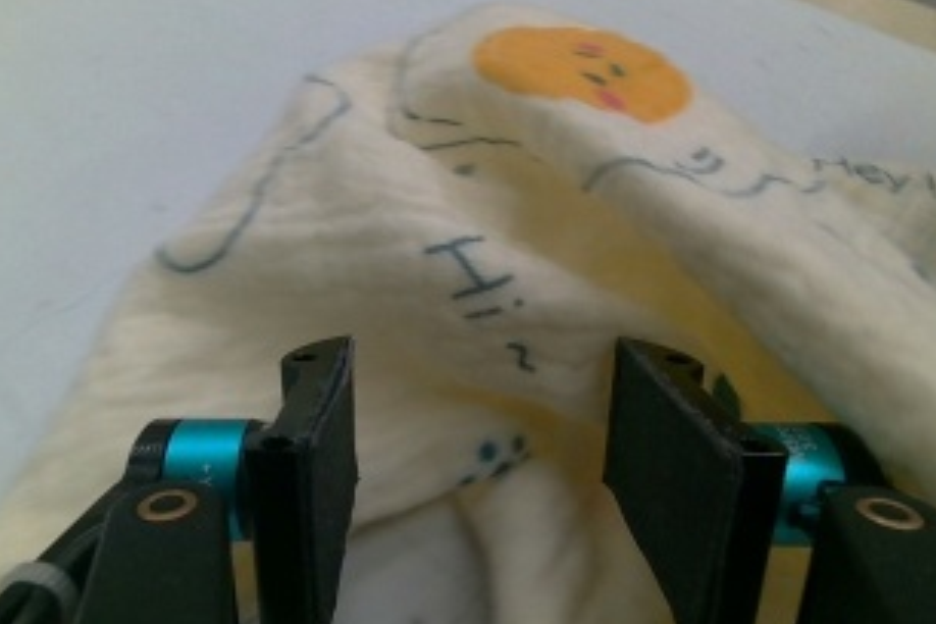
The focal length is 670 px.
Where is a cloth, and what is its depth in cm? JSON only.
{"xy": [503, 203], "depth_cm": 11.4}
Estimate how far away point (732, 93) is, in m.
0.229
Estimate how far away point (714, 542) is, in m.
0.072
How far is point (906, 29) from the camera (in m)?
0.281
